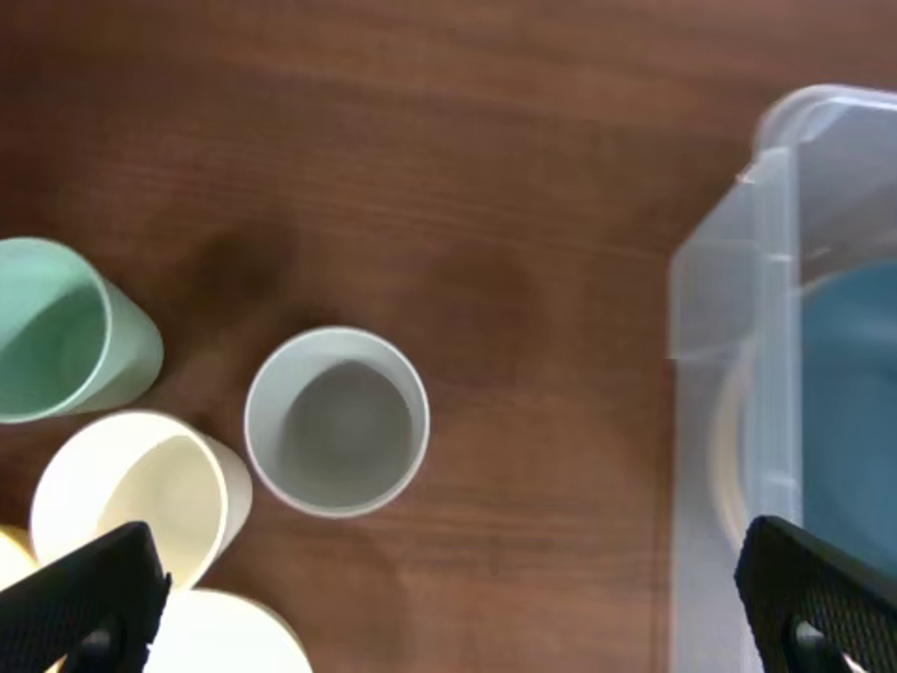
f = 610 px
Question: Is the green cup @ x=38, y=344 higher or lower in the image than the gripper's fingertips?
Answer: The green cup @ x=38, y=344 is higher in the image.

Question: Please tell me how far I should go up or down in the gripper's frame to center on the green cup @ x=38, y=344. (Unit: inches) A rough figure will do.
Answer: The up/down offset of the green cup @ x=38, y=344 from the tool axis, in the gripper's frame, is 3 inches down.

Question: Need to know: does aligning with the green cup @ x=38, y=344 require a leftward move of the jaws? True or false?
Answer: true

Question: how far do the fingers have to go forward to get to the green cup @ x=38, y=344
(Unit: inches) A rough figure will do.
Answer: The along-axis distance from the fingertips to the green cup @ x=38, y=344 works out to 8 inches.

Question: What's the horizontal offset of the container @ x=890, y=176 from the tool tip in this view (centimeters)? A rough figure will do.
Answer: The lateral shift required before the jaws line up with the container @ x=890, y=176 is 19 centimeters right.

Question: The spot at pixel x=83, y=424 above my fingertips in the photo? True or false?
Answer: True.

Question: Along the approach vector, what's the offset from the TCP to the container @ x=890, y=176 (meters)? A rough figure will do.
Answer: The fingertips would come level with the container @ x=890, y=176 after a forward move of 0.20 meters.

